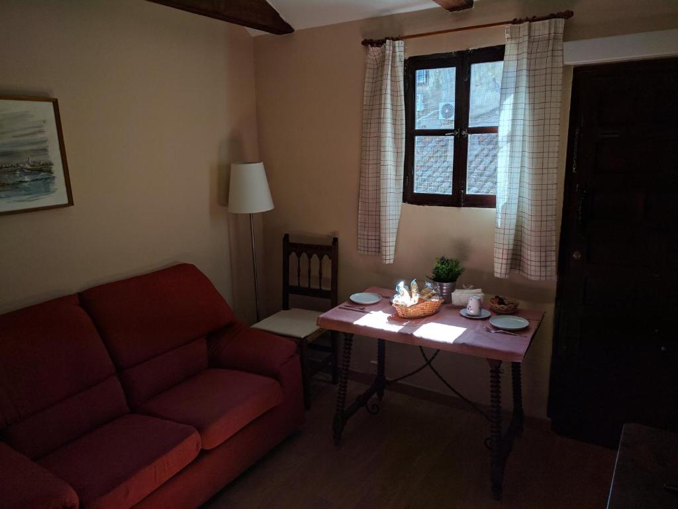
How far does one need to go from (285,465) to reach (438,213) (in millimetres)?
1741

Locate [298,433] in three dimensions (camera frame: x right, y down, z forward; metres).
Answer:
(-0.25, 1.09, 3.02)

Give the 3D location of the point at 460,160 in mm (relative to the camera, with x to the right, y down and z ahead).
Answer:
(735, -571, 2996)

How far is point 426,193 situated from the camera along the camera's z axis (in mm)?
3166

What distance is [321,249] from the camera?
3.57 meters

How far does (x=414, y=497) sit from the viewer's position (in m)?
2.46

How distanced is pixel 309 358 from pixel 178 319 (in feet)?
4.16

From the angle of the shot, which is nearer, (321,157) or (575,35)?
(575,35)

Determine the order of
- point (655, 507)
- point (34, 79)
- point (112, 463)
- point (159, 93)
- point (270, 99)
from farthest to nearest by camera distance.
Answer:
point (270, 99), point (159, 93), point (34, 79), point (112, 463), point (655, 507)

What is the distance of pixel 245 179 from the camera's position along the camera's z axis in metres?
3.36

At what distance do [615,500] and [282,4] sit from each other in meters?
3.16

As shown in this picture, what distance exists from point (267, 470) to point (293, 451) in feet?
0.69

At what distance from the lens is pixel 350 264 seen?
3564 millimetres

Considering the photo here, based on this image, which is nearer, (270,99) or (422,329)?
(422,329)

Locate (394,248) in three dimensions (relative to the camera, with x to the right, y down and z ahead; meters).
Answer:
(0.38, -0.04, 3.33)

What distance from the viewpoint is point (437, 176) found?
310cm

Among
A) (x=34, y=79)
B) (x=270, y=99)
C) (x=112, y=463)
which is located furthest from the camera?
(x=270, y=99)

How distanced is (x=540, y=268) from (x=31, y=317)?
260cm

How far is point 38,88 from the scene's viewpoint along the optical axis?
8.11 ft

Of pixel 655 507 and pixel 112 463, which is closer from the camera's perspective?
pixel 655 507

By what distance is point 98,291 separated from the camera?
2.65 metres

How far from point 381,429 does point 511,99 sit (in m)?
2.06

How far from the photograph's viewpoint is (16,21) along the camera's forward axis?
7.70 feet
